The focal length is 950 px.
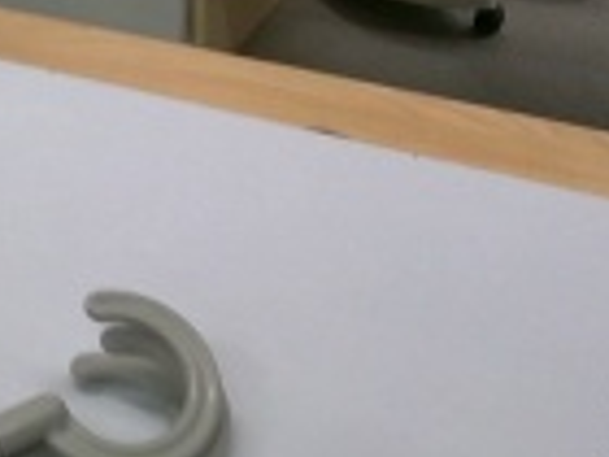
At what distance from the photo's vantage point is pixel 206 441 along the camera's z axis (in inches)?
11.62

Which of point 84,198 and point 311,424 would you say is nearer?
point 311,424

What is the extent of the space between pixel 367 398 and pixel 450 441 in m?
0.031

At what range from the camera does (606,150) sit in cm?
51.5

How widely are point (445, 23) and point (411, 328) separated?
5.652 ft

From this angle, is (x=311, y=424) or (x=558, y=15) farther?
(x=558, y=15)

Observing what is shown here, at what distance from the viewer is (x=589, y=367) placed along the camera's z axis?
0.356 m

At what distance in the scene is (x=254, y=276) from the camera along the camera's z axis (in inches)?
14.95

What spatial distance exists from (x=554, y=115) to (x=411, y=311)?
1.444 m

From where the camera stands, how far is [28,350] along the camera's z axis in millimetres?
336

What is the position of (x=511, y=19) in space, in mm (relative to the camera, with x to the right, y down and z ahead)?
(417, -432, 2048)

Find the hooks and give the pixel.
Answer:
(137, 415)

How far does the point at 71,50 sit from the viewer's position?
0.565m

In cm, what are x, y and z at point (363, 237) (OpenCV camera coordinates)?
(2.3, 0.4, 40.6)

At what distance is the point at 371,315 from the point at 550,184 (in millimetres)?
127

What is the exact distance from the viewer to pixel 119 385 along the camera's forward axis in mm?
325

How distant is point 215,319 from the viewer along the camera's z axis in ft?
1.174

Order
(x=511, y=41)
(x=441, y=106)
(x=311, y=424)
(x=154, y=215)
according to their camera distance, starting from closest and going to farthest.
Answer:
(x=311, y=424)
(x=154, y=215)
(x=441, y=106)
(x=511, y=41)
